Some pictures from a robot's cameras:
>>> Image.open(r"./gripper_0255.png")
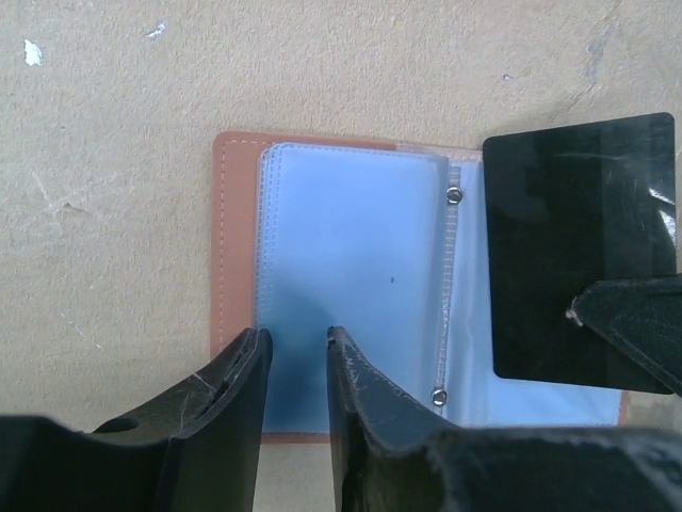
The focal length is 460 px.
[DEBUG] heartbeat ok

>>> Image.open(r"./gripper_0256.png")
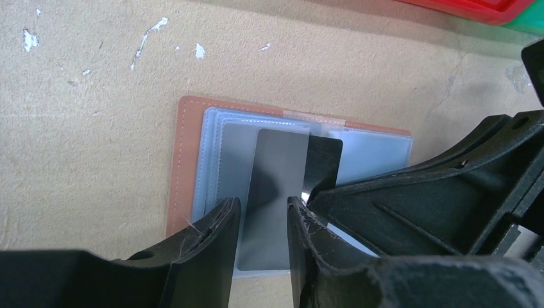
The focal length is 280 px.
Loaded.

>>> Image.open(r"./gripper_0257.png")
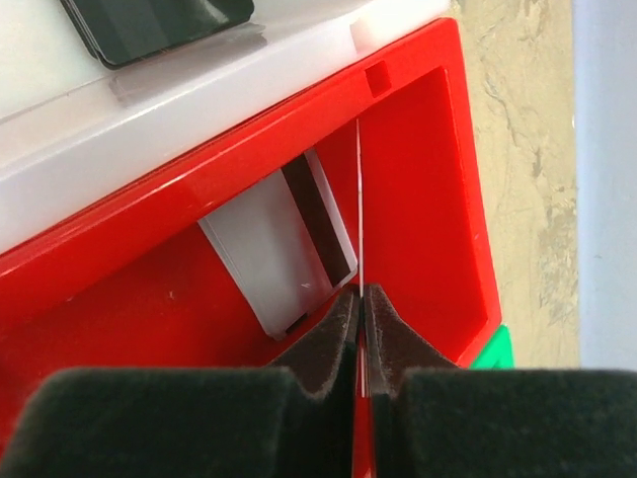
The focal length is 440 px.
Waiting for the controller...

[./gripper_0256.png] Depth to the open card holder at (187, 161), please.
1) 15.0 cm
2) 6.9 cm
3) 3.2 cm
1

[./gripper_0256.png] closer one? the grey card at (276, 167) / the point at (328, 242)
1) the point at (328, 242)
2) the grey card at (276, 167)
1

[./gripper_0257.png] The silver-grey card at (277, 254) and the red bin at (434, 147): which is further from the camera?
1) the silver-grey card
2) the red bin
1

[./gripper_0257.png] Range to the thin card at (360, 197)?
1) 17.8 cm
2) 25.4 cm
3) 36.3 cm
1

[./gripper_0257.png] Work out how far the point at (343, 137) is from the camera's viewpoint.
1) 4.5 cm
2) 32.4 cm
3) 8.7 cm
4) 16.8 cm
4

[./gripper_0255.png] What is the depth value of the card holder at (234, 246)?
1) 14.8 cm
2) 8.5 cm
1

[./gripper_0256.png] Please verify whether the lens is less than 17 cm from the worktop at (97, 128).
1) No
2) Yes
2

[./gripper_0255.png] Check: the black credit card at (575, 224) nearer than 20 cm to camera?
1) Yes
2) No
1

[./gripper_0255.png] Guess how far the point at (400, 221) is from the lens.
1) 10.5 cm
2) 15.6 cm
2

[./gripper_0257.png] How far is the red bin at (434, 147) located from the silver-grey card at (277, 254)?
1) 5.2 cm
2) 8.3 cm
2

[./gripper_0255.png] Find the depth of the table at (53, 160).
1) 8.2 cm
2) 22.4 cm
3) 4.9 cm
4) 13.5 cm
4

